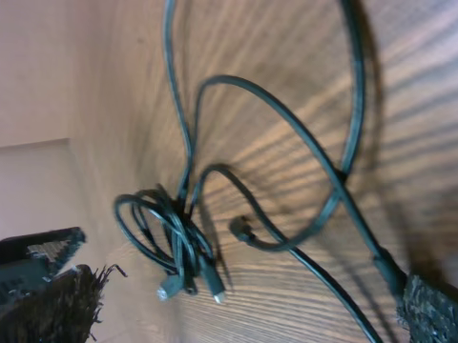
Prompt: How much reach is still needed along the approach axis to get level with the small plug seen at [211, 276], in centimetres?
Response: It's 11.3 cm.

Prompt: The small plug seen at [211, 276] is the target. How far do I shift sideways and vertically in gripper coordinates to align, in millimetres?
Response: You'd move 35 mm left and 105 mm down.

